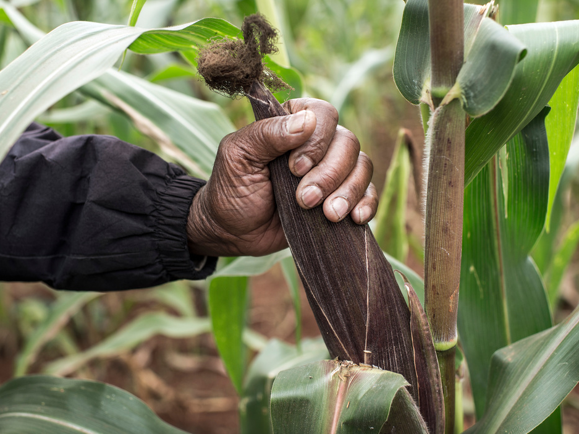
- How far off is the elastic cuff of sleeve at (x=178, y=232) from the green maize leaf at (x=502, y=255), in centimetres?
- 20.3 centimetres.
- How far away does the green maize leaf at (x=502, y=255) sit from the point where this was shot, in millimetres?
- 341 millimetres.
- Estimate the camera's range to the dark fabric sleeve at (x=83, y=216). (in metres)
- 0.337 metres.
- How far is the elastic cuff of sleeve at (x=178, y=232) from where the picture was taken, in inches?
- 13.3 inches.
